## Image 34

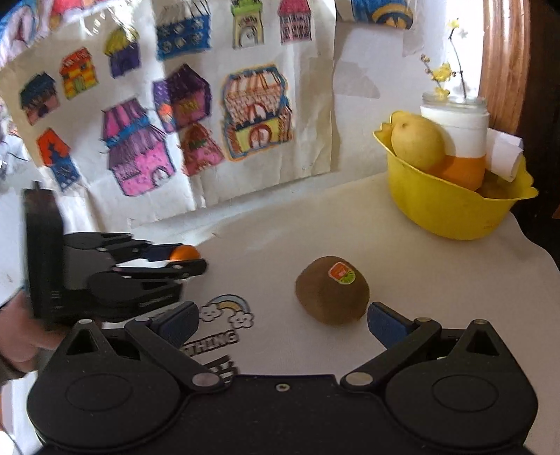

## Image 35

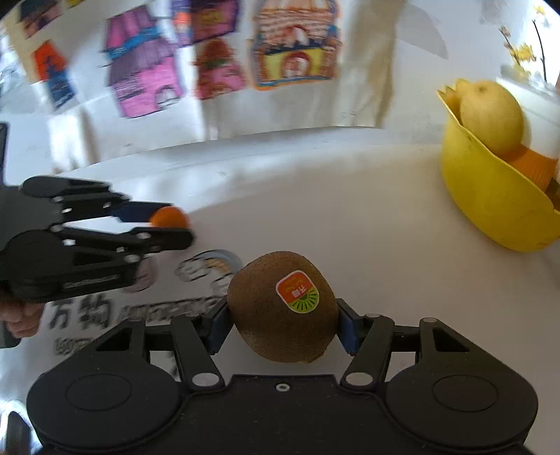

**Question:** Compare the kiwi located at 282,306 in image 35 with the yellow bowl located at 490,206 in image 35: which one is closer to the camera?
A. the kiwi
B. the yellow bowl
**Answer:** A

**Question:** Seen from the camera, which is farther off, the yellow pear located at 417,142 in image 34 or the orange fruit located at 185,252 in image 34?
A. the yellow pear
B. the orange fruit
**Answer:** B

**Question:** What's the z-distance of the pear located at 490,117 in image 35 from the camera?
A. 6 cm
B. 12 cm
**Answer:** B

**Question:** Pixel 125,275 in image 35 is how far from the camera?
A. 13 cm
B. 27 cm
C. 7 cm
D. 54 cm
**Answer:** A

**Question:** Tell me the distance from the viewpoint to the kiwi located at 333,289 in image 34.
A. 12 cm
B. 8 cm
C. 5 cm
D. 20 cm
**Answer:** D

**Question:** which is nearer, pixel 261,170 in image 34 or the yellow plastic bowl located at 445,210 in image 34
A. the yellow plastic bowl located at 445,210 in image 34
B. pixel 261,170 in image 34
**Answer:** A

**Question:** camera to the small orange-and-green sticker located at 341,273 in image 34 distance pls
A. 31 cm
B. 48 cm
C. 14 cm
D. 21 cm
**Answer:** D

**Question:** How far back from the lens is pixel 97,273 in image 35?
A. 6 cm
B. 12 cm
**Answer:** B

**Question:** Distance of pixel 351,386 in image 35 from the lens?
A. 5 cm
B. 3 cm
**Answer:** A

